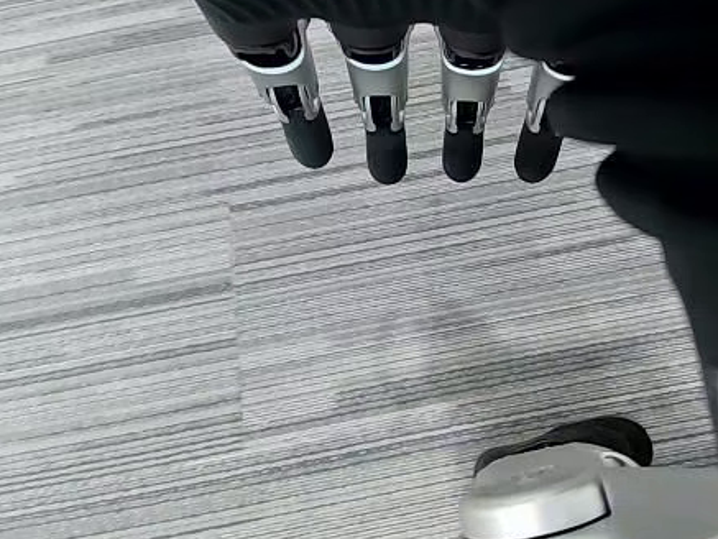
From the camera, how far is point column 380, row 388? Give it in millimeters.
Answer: 549 millimeters
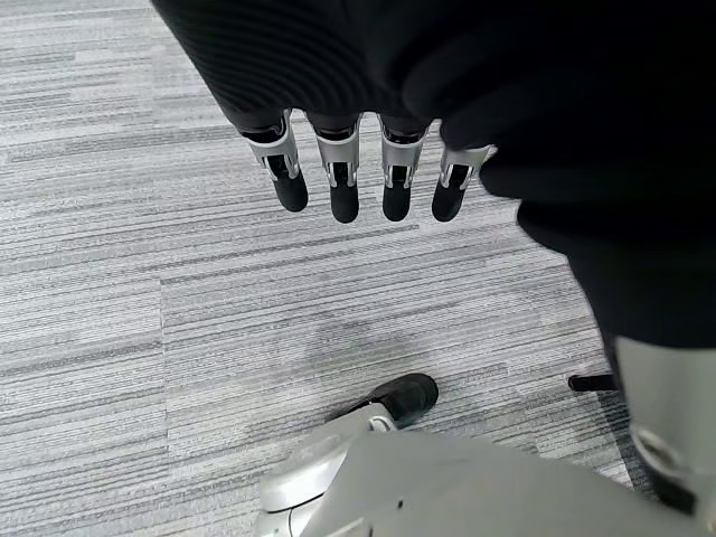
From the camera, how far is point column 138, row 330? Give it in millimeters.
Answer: 519 millimeters
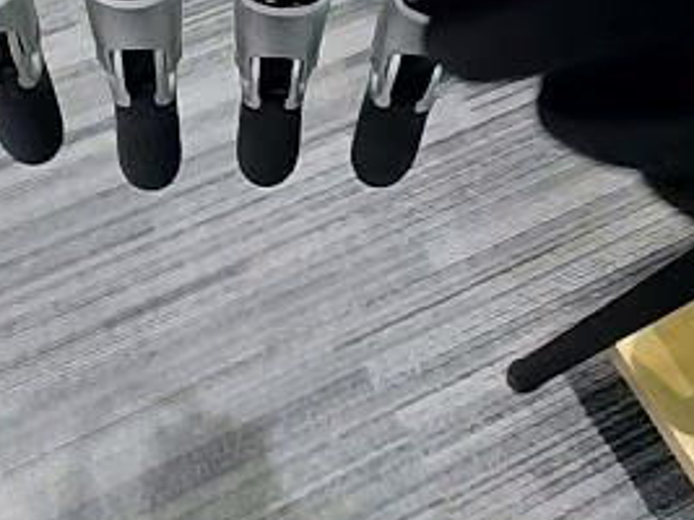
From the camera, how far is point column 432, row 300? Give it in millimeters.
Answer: 640 millimeters
